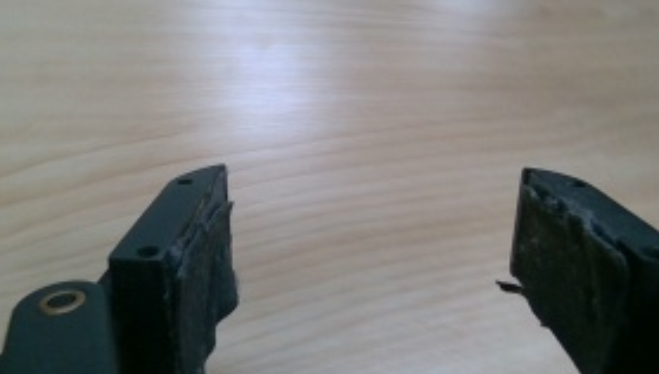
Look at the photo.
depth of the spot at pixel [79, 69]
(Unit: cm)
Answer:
18.8 centimetres
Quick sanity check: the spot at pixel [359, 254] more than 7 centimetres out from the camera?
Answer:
yes
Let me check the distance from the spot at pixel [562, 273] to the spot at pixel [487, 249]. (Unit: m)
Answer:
0.076 metres
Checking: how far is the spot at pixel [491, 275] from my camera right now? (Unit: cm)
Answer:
15.5 centimetres
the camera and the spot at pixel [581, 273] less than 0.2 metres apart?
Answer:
yes
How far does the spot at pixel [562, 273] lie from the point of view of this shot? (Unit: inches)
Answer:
3.4 inches
